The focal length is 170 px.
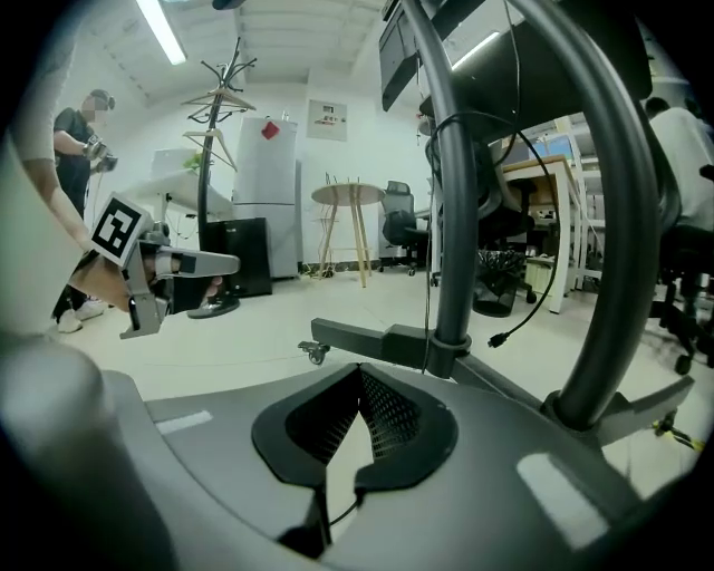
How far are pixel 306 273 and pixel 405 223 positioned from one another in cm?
133.5

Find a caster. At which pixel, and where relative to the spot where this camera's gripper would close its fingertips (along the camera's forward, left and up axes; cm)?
(309, 351), offset (27.1, 11.3, -11.3)

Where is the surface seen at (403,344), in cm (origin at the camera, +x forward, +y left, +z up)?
(27.1, -7.4, -10.4)

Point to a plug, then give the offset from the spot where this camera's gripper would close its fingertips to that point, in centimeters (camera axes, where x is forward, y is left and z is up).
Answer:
(499, 338), offset (12.0, -24.0, -4.1)

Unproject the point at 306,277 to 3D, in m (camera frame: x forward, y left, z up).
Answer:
(1.648, 0.539, 0.054)

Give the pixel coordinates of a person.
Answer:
[78, 134]

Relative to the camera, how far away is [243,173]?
3.530 ft

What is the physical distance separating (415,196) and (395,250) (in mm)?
817

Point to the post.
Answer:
(452,212)

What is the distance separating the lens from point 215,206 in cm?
107.1

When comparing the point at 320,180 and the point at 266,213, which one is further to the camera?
the point at 320,180

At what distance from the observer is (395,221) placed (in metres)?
1.760

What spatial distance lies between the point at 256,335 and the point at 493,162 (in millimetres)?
1334

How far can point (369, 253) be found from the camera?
6.740 ft

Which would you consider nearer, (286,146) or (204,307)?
(204,307)

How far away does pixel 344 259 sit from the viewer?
192.0cm

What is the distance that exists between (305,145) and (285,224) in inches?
40.92

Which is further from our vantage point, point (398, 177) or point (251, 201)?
point (398, 177)

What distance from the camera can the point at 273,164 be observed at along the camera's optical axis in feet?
3.828

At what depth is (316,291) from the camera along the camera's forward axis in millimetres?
1087

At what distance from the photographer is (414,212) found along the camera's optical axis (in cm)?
205.2
